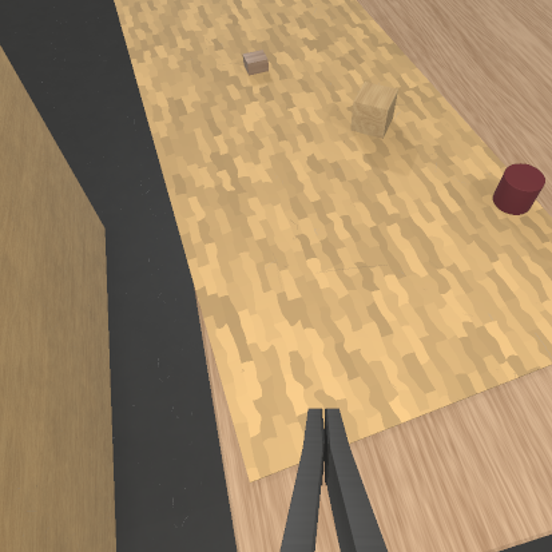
Along the approach direction, how far must the gripper still advance to reach the block near (373, 110) in metres?
0.348 m
How far forward along the approach axis does the spot at (230, 340) sit relative to the gripper's fingertips in metres?
0.167 m
What move in the gripper's own frame would carry the fingertips to the cylinder in metres?
right: 0.175 m; up: 0.011 m; forward: 0.255 m
If I want the fingers aimed exactly at the block near (373, 110), how do I shift them without going forward in metres?
right: 0.064 m; up: 0.061 m
Horizontal alignment with the spot at (230, 340) requires moving which way, left or right?
left
